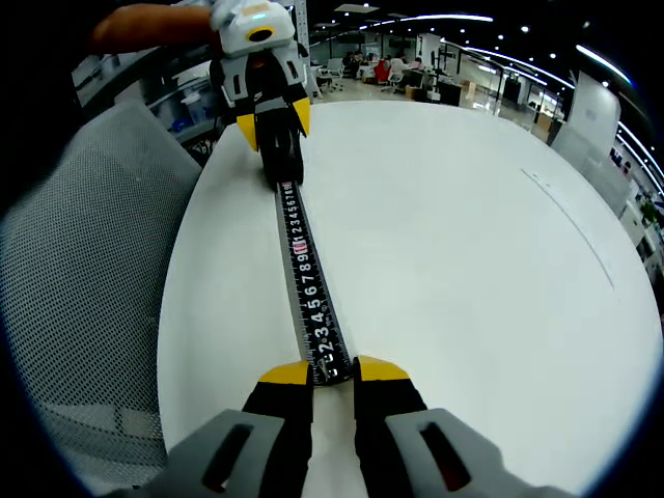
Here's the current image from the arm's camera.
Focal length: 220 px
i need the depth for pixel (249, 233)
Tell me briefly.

Maybe 20.1 cm.

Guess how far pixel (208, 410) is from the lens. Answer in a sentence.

It's roughly 10.3 cm from the lens.

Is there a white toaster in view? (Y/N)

N

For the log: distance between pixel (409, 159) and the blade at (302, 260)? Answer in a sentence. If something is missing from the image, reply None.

My estimate is 23.0 cm.

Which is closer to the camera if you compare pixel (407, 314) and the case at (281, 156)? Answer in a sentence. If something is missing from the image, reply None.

Pixel (407, 314) sits closer.

